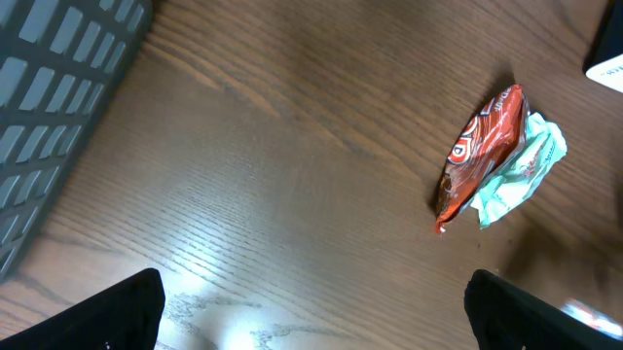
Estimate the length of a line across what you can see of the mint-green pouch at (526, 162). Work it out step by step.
Actual span: about 12.5 cm
Opposite edges: (481, 228), (554, 124)
Apparent span = sqrt((554 - 481)^2 + (228 - 124)^2) = 127 px
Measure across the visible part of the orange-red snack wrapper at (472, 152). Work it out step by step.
Actual span: about 4.6 cm
Opposite edges: (458, 139), (492, 171)
Apparent span = sqrt((492 - 458)^2 + (171 - 139)^2) = 47 px
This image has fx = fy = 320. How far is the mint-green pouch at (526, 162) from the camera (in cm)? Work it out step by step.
Distance from the camera = focal length * actual span / apparent span = 320 * 12.5 / 127 = 31.5 cm
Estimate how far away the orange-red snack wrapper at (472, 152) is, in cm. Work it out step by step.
Distance from the camera = focal length * actual span / apparent span = 320 * 4.6 / 47 = 31.3 cm
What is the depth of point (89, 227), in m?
0.299
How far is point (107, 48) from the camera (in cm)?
24.9
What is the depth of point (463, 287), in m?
0.351
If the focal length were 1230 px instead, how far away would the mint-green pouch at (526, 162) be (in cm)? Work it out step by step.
Distance from the camera = focal length * actual span / apparent span = 1230 * 12.5 / 127 = 121.1 cm
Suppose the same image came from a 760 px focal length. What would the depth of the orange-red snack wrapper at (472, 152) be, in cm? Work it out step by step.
Distance from the camera = focal length * actual span / apparent span = 760 * 4.6 / 47 = 74.4 cm
